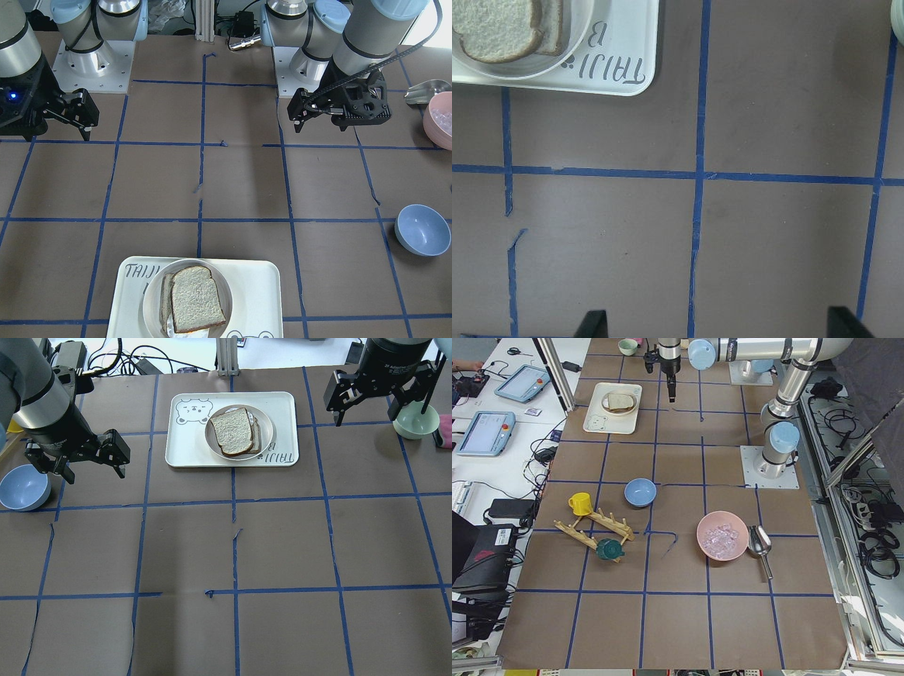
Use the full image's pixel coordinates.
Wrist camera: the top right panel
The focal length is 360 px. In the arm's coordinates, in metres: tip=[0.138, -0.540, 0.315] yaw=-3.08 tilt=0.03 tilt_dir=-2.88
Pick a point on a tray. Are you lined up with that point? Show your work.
Tray: at (618, 42)
Spot straight below the gripper: (689, 205)
Error right in the picture ≈ -0.083 m
Error up in the picture ≈ 0.203 m
Picture right, in the arm's axes = (cos(yaw), sin(yaw)) = (cos(-3.08), sin(-3.08)) = (-0.998, -0.062)
Picture up, in the arm's axes = (-sin(yaw), cos(yaw)) = (0.062, -0.998)
Move = error right × picture right + error up × picture up = -0.083 × (-0.998, -0.062) + 0.203 × (0.062, -0.998) = (0.095, -0.197) m
Target = tip + move = (0.138, -0.540) + (0.095, -0.197) = (0.233, -0.737) m
Distance to move = √(0.095² + (-0.197)²) = 0.219 m
Lined up (within 0.02 m)? 0.219 ≥ 0.02, so no
